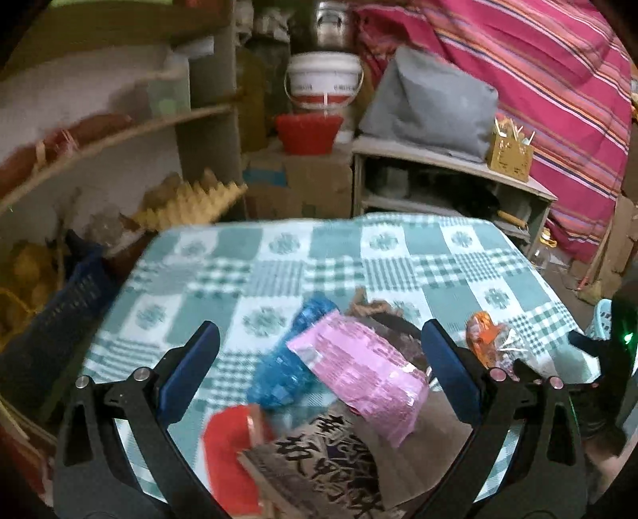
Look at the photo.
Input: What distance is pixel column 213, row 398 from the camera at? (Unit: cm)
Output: 18.6
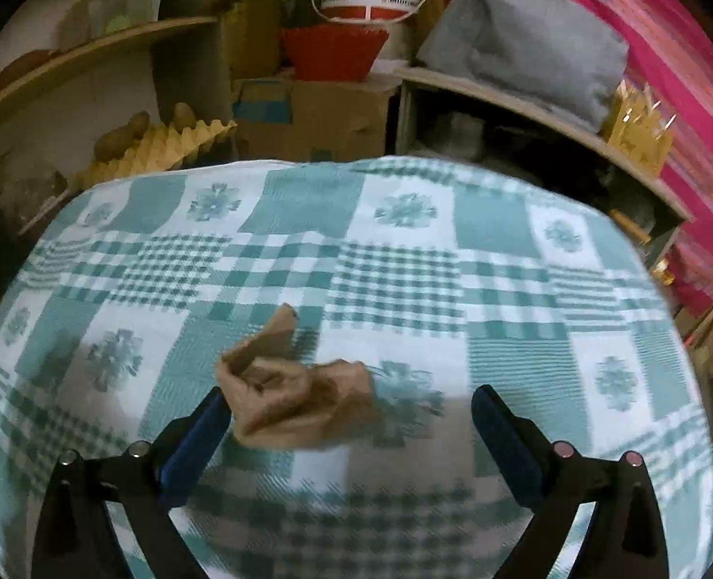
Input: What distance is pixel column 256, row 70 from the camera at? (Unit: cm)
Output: 53.8
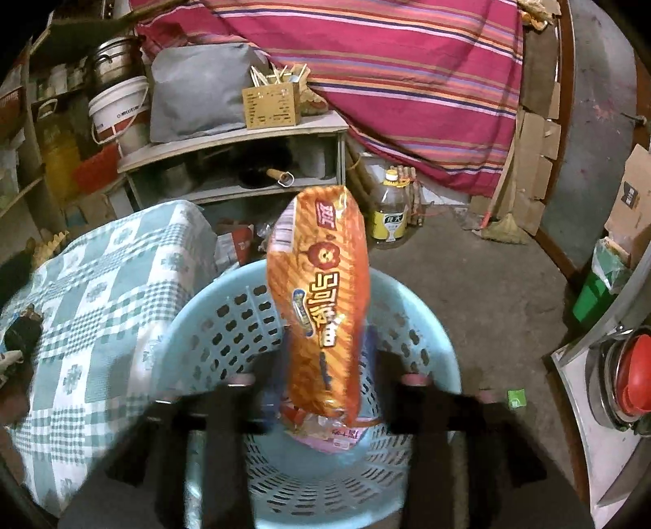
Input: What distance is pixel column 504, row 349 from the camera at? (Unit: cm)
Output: 67.1
